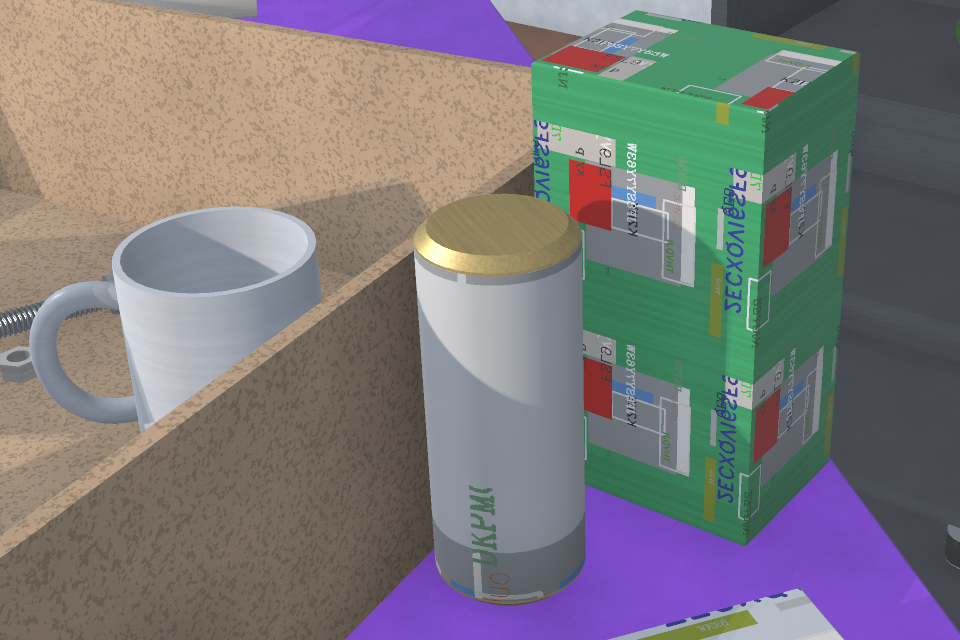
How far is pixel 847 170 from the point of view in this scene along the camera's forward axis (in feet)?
1.81

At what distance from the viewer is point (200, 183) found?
0.79 m

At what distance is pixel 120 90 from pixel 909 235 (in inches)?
44.02

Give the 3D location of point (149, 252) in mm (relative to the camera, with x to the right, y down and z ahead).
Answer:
(-127, -26, 617)

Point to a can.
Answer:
(503,394)

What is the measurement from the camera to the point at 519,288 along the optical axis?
1.590ft

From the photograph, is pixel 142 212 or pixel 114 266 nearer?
pixel 114 266

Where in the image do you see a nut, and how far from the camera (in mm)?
[17, 365], 684 mm

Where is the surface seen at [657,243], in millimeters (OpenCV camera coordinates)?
(60, -26, 538)

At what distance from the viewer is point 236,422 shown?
0.46m

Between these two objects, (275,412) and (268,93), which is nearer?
(275,412)

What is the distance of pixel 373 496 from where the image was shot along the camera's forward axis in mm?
532

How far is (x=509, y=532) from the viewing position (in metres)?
0.53

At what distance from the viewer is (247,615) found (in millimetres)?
482

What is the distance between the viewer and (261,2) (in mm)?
1153

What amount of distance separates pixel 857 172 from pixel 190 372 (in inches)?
55.19

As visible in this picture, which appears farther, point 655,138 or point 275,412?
point 655,138

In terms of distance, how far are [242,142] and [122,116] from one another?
0.248 feet

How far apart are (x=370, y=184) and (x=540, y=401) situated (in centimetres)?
25.1
